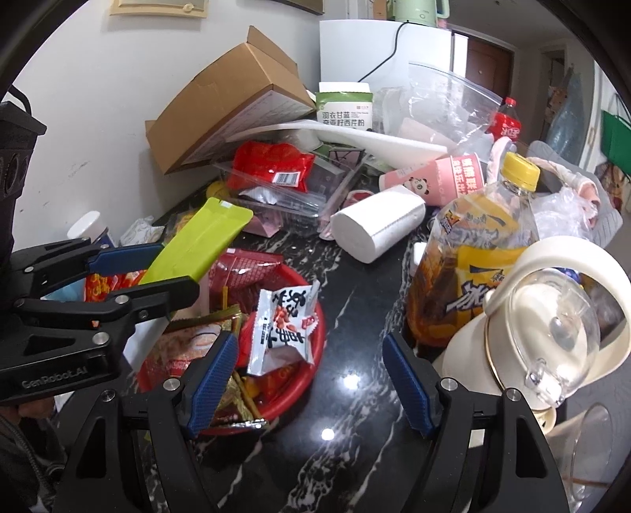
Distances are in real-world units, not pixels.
Q: Find the distance between the point at (185, 208) and the point at (418, 145).
A: roughly 438 millimetres
Q: what depth is the point at (418, 145) at
A: roughly 276 millimetres
Q: How far does the camera sit from the point at (273, 343)?
A: roughly 160 millimetres
